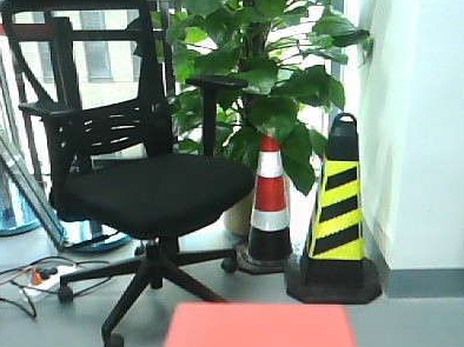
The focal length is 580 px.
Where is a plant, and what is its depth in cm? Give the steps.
Position in the image: (266, 29)
Edges: (174, 20), (341, 86)
Size in the image = √((341 - 174)² + (86 - 20)²) = 180 px
Physical size ≈ 67.0 cm
Distance = focal length · physical size / size in the image = 580 · 67.0 / 180 = 215.9 cm
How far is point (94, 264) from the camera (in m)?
2.268
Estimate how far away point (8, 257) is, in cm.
235.8
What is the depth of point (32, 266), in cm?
223.7
